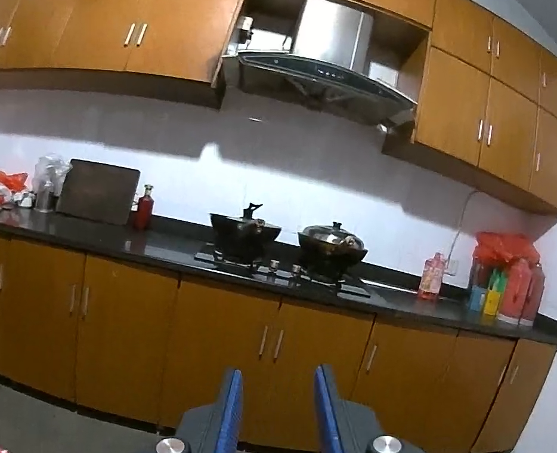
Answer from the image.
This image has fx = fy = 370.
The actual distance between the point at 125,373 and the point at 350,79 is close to 150 centimetres.
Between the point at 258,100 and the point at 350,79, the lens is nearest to the point at 350,79.
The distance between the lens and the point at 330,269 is 158 centimetres.
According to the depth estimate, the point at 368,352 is 137 centimetres from the camera.
